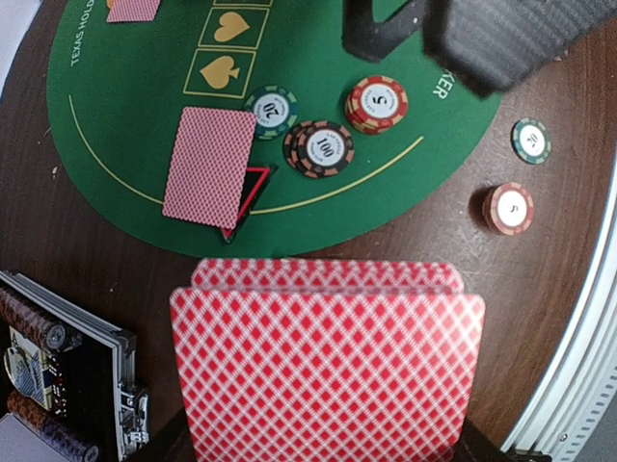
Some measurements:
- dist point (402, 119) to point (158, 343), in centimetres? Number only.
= 27.9
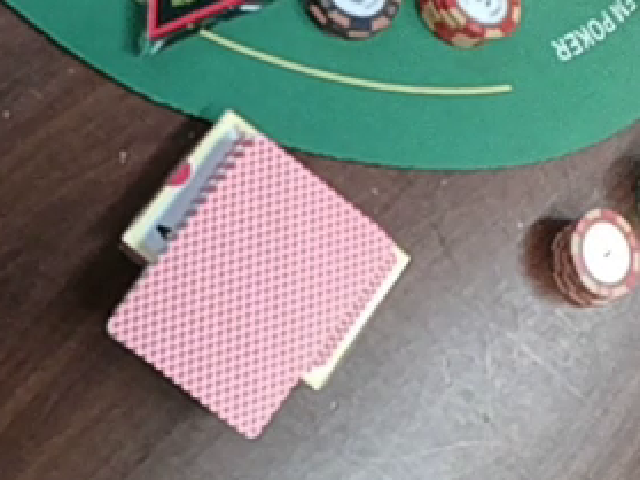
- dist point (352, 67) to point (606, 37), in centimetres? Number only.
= 14.7
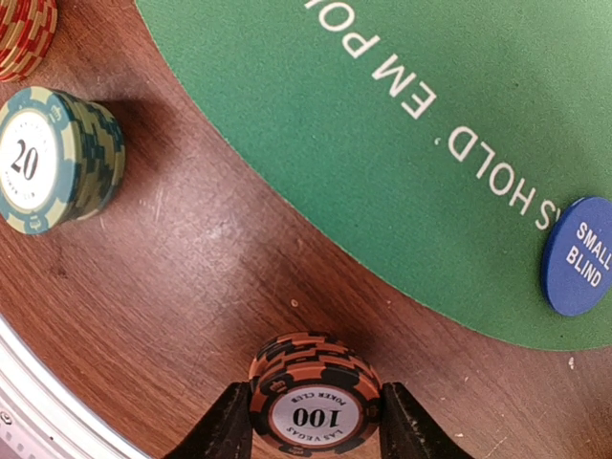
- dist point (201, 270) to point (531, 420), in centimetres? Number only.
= 17.0
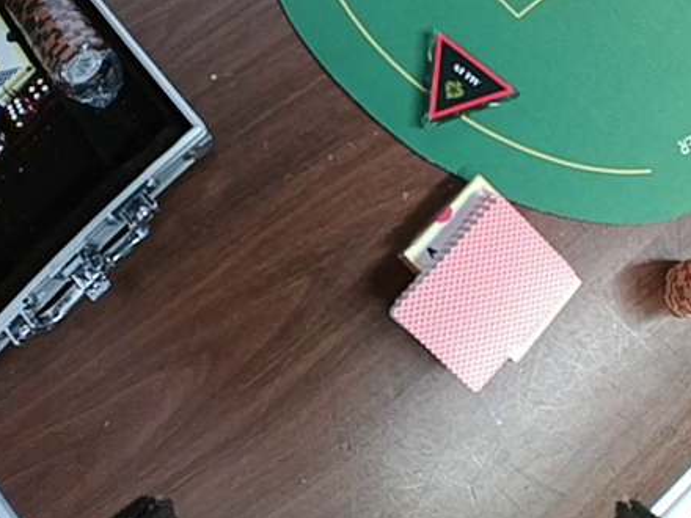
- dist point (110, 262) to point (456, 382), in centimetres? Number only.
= 21.5
